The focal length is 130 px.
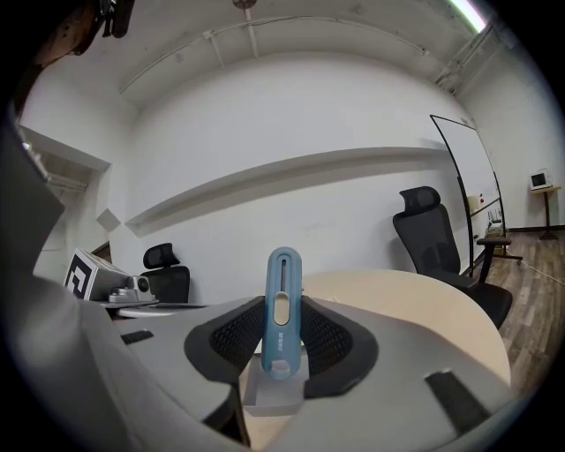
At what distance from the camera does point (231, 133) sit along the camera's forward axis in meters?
0.760

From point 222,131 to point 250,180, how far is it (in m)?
0.408

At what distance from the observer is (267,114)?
762 mm

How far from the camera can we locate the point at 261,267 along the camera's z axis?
0.869 m

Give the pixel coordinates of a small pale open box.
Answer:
[267, 397]

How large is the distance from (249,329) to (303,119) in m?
1.060

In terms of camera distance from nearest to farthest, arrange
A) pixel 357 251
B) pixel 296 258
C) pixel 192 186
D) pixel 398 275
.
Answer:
pixel 296 258 < pixel 398 275 < pixel 192 186 < pixel 357 251

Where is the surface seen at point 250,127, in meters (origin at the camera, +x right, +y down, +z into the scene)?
(-0.222, -0.671, 0.758)

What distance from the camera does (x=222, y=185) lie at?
32.87 inches

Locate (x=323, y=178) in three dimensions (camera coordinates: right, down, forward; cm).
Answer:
(27.9, -33.8, 87.3)

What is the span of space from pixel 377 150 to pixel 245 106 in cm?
101.8

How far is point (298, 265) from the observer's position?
10.9 cm

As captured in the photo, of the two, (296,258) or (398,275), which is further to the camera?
(398,275)

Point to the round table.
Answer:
(415, 310)

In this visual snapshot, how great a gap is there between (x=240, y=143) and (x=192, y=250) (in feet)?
2.740

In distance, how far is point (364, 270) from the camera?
2.202ft

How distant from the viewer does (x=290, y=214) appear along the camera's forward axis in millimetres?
873

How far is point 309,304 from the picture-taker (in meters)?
0.089

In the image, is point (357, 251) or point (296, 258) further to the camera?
point (357, 251)
